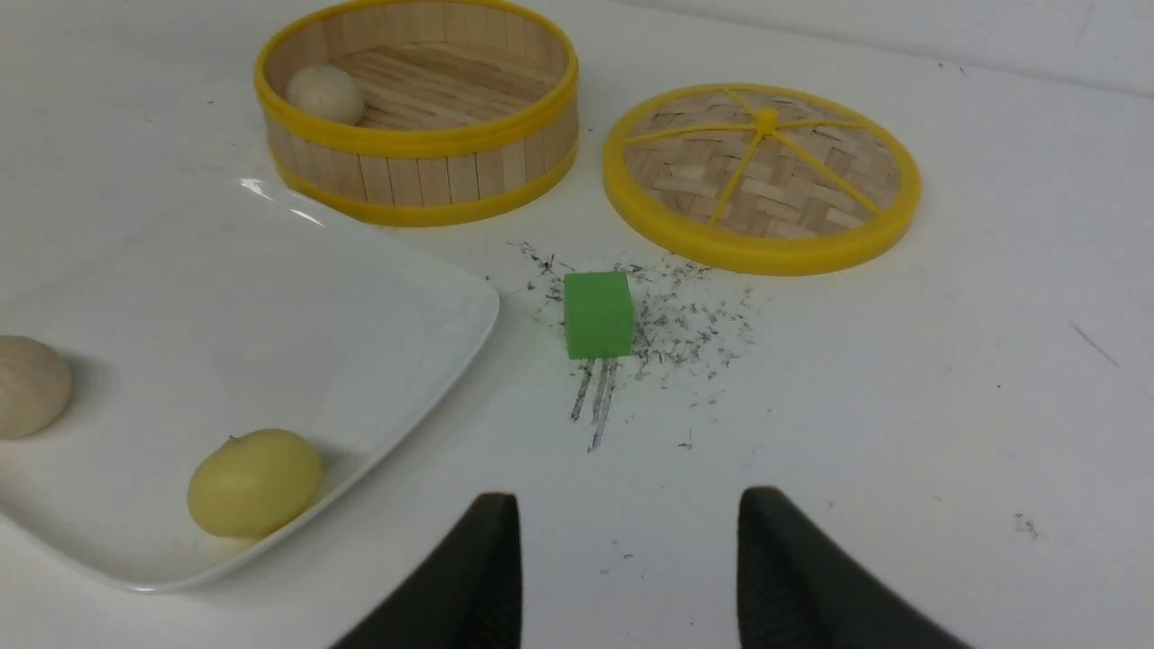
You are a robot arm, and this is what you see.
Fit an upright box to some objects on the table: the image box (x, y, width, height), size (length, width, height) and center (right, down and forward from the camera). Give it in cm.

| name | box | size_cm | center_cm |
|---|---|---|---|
| green block | [564, 272, 70, 87] | [3.7, 3.2, 3.5] | [1.1, -0.4, 45.3] |

